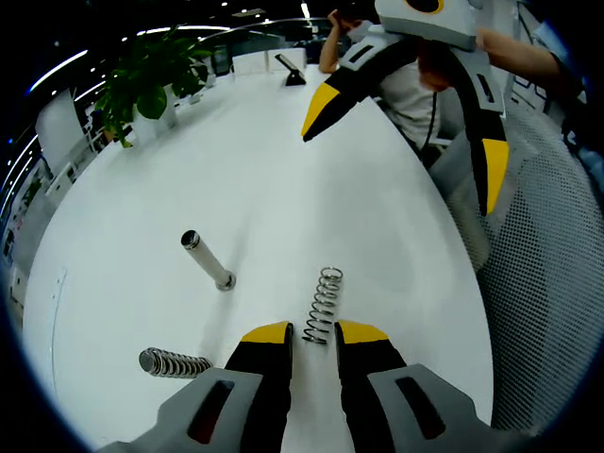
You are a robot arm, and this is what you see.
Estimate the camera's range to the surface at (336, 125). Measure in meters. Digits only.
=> 0.314
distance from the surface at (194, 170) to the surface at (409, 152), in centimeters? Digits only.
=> 31.9
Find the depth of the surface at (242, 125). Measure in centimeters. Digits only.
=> 34.1
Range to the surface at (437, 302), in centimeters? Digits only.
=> 12.8
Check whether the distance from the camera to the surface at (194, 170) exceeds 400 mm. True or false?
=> false
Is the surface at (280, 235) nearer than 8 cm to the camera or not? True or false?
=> false
